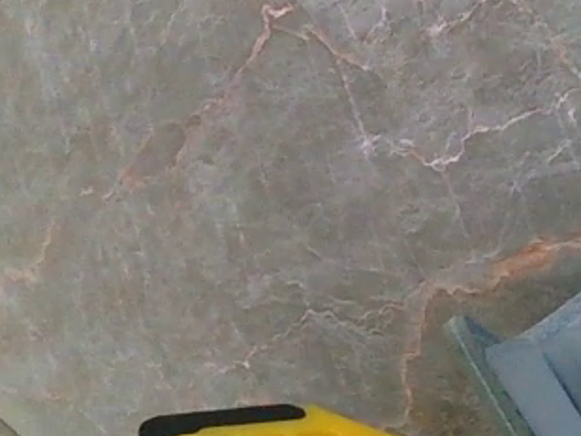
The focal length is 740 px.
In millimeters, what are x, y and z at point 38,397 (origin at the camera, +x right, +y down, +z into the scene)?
(-150, 109, 483)

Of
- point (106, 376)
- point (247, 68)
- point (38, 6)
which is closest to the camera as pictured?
point (247, 68)

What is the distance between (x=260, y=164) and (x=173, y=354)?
0.374 feet

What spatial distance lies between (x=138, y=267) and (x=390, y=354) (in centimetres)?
15.2

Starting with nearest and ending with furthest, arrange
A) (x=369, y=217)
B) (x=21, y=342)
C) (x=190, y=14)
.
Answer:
(x=369, y=217) < (x=190, y=14) < (x=21, y=342)

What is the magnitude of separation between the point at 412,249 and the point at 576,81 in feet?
0.215

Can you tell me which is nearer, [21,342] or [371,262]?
[371,262]

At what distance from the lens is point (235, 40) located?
234 millimetres

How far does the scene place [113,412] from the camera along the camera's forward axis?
1.265 ft

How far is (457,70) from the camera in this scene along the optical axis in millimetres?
164

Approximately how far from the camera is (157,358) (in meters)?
0.330

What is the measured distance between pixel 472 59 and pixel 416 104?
2.1 centimetres

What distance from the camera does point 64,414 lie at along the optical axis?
44.6cm

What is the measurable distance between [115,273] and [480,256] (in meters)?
0.215

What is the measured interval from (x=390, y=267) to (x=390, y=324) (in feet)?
0.054

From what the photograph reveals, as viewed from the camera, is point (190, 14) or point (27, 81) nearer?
point (190, 14)

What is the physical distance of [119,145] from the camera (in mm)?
317

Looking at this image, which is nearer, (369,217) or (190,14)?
(369,217)

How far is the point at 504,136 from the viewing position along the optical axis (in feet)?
0.517

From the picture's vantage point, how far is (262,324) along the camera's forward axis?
0.839 ft

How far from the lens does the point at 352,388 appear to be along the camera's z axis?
8.75 inches

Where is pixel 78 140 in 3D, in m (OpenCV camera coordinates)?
(-0.094, -0.036, 0.351)

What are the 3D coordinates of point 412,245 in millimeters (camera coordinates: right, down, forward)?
(32, 7, 189)
